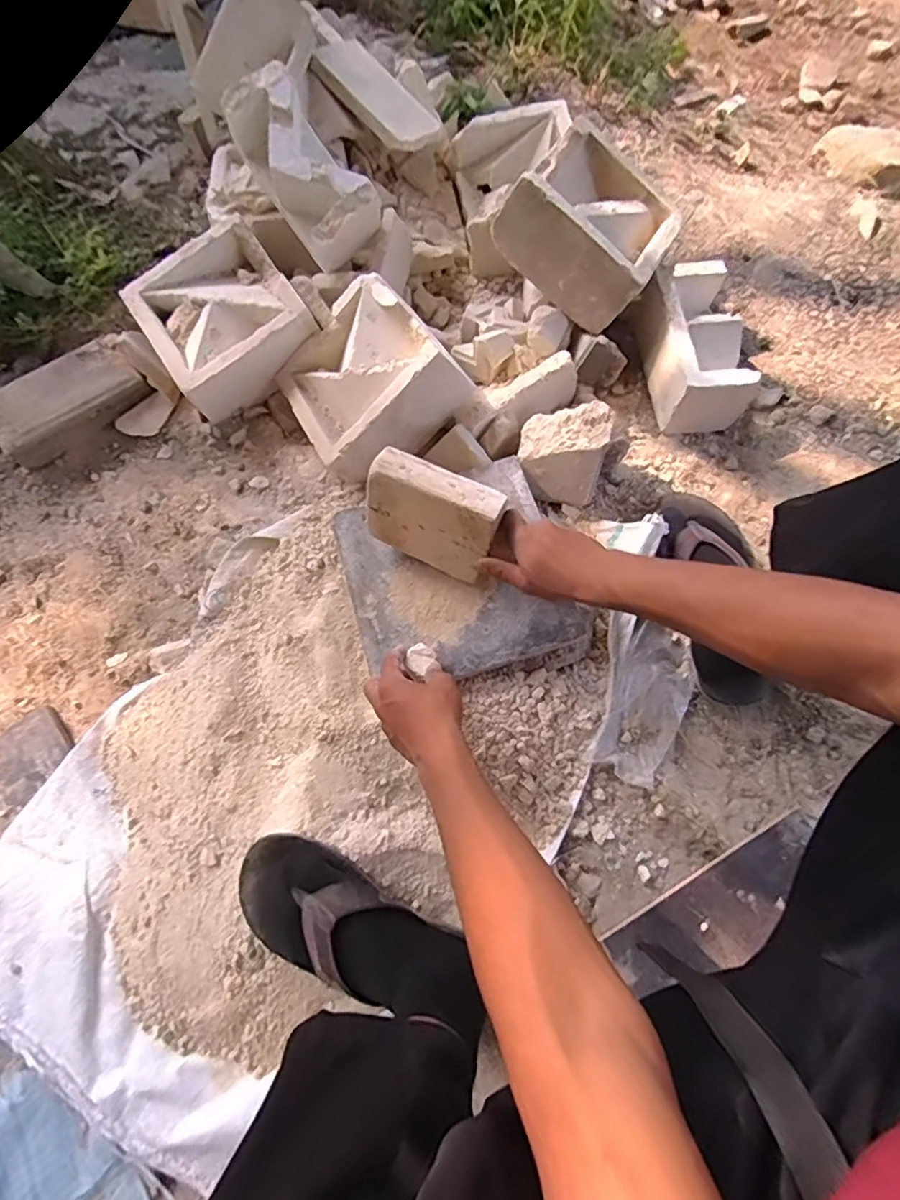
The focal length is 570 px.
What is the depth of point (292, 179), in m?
0.721
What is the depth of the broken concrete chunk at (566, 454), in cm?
73.2
